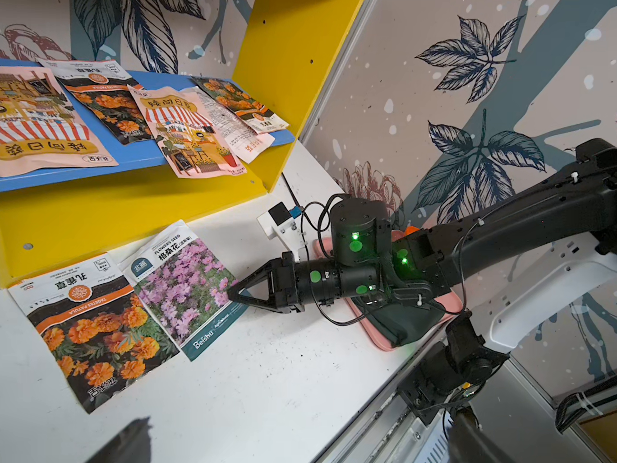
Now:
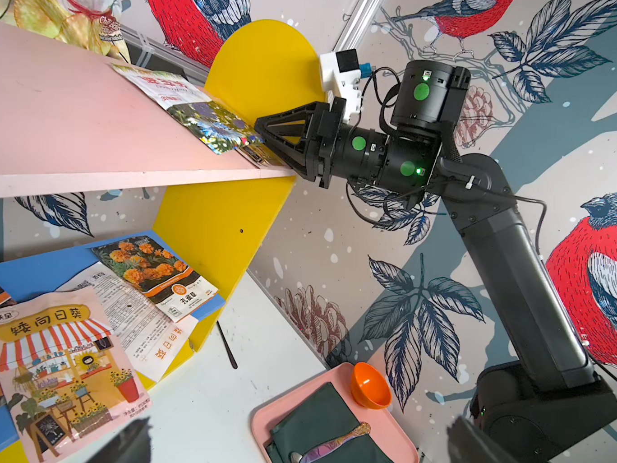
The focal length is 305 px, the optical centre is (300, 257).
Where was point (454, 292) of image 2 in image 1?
[516, 145]
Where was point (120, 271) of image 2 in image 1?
[212, 95]
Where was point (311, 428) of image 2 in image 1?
hidden
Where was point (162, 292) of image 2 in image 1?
[246, 115]
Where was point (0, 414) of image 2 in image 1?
[152, 143]
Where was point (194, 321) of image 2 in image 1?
[271, 138]
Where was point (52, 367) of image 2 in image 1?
[178, 128]
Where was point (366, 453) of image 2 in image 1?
hidden
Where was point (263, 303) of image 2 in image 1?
[323, 175]
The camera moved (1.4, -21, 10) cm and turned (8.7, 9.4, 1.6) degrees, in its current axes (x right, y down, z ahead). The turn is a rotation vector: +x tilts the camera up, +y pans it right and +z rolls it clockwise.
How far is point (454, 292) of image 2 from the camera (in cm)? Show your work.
Match in image 1: (516, 145)
Lens distortion: small, but non-square pixels can throw off triangulation
Estimated depth ≈ 68.2 cm
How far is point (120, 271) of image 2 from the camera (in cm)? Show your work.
Match in image 1: (212, 95)
Lens distortion: small, but non-square pixels can throw off triangulation
Estimated depth ≈ 46.7 cm
